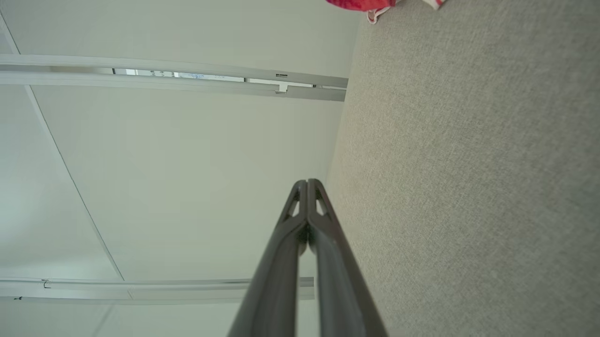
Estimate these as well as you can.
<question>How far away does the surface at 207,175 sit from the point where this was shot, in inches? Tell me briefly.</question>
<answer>The range from the camera to the surface at 207,175 is 33.4 in.</answer>
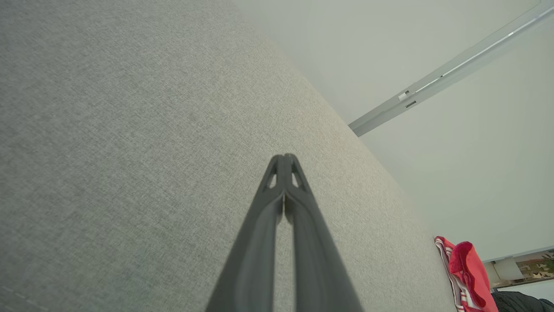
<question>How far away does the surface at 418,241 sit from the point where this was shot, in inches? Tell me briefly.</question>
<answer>The range from the camera to the surface at 418,241 is 16.6 in.</answer>
